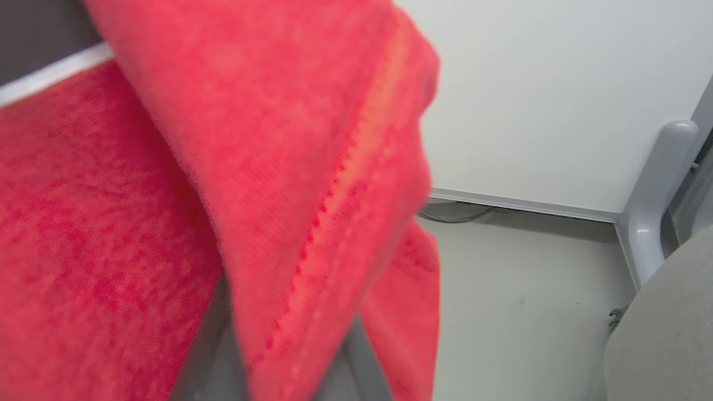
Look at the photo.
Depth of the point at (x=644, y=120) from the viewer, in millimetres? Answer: Maybe 615 millimetres.
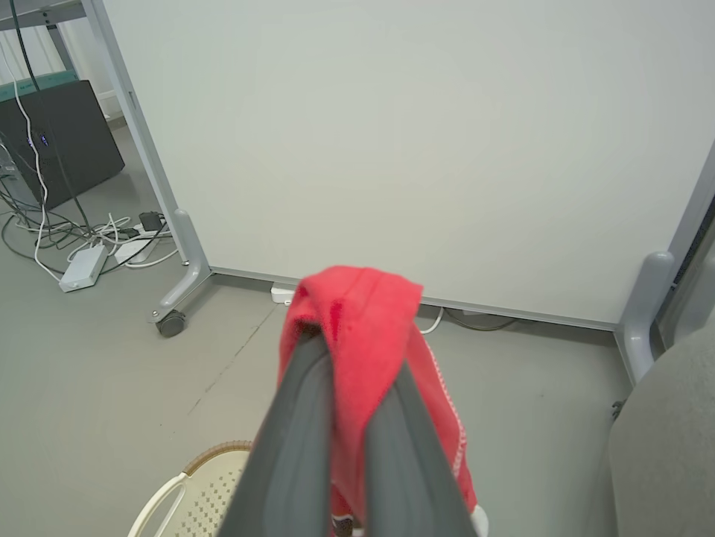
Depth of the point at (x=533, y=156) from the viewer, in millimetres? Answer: Maybe 538 millimetres.
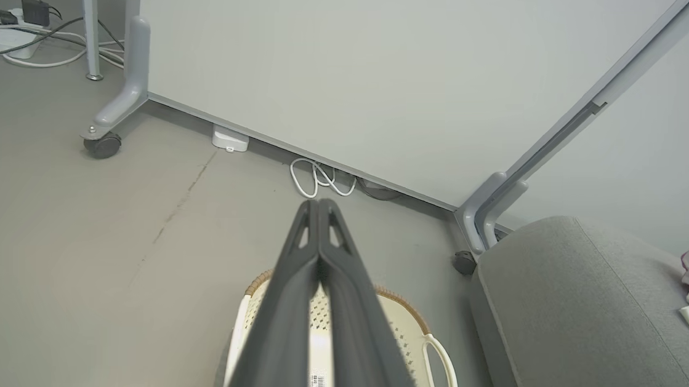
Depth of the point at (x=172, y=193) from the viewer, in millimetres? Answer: Maybe 609 millimetres.
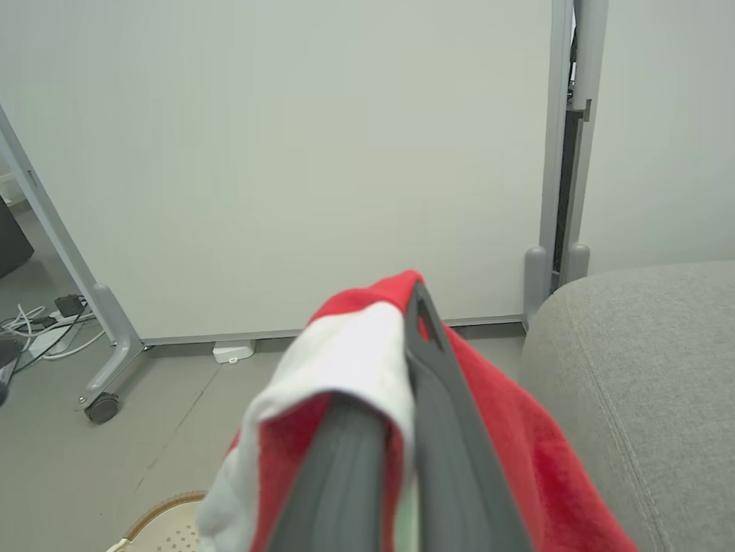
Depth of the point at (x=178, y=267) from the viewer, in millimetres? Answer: Maybe 822 millimetres.
